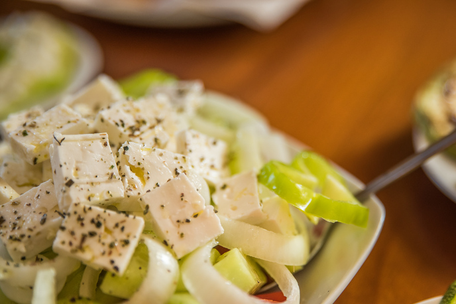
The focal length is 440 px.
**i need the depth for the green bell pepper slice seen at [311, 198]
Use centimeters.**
about 21.1 cm

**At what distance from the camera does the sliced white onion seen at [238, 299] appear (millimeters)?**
about 177 mm

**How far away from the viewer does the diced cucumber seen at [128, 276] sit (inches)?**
about 7.3 in

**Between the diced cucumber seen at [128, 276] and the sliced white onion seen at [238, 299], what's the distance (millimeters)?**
about 48 mm

